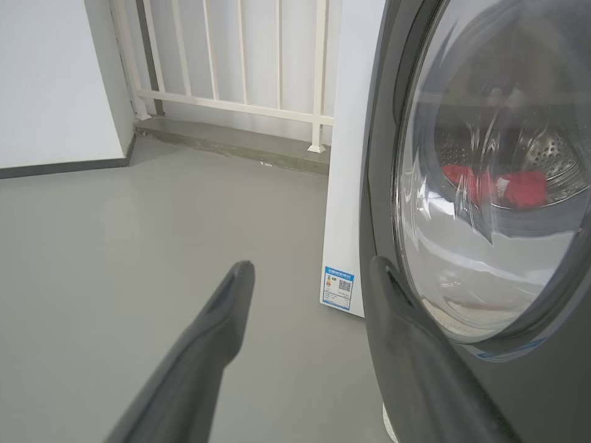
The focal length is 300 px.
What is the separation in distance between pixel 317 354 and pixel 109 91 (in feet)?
4.361

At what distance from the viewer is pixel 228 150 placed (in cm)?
144.7

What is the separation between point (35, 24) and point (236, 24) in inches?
27.87

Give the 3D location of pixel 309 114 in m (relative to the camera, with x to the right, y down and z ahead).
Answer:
(0.056, -0.445, 1.248)

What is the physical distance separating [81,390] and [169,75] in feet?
4.404

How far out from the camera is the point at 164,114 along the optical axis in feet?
5.323

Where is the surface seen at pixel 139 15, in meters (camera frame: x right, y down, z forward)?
(-0.680, -0.895, 1.306)

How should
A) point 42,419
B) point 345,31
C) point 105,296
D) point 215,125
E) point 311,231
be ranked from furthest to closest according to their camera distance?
1. point 215,125
2. point 311,231
3. point 105,296
4. point 42,419
5. point 345,31

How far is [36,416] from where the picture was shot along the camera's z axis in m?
0.499

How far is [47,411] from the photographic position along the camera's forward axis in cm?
50.6

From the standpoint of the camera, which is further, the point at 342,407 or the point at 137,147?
the point at 137,147

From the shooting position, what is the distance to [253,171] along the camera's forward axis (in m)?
1.364

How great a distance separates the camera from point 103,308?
2.293 ft

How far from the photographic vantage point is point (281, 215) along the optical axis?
103.9 cm

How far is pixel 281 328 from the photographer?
2.124ft

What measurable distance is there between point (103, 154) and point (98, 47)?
426mm

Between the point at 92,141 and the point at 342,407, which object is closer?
the point at 342,407

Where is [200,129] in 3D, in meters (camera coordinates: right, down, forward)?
(-0.479, -0.461, 1.536)

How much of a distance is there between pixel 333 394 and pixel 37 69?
58.51 inches

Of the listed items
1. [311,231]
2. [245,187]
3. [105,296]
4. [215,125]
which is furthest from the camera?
[215,125]

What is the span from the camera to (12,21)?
1046 millimetres

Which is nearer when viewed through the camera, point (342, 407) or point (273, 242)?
point (342, 407)

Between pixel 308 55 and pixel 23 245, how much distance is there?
1.115 meters
